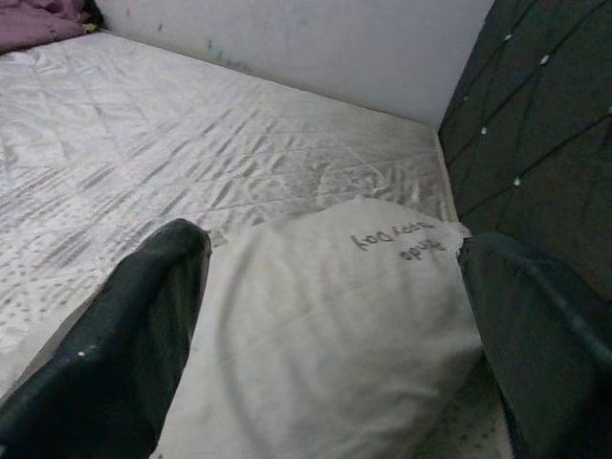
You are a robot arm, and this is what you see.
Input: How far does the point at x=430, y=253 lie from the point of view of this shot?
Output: It's roughly 47.1 cm from the lens.
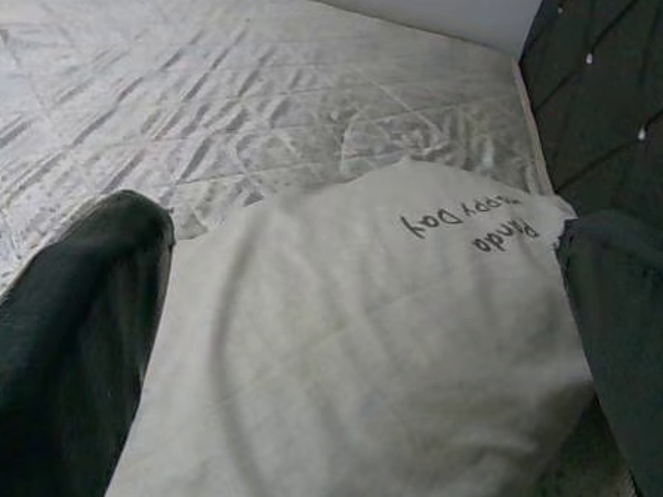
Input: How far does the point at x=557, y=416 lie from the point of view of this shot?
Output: It's roughly 42.3 cm from the lens.
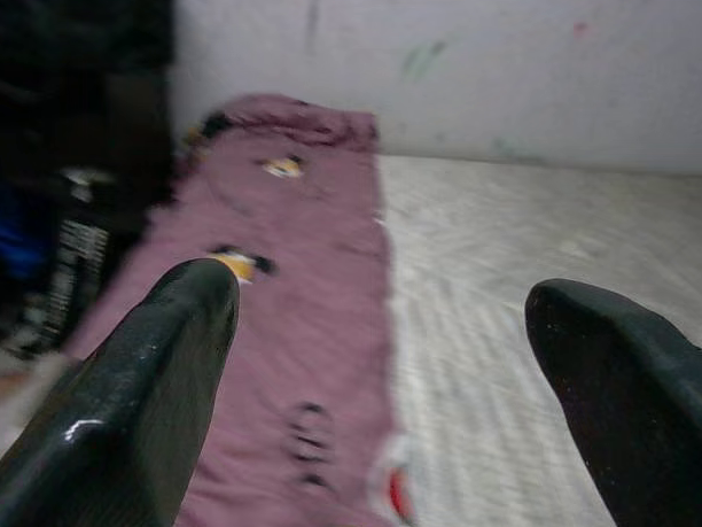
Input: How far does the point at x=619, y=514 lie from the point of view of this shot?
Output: It's roughly 7.2 cm from the lens.
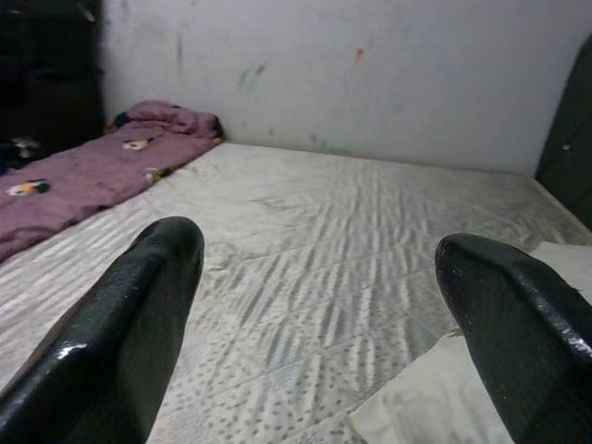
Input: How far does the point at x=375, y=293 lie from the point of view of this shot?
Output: It's roughly 72.3 cm from the lens.
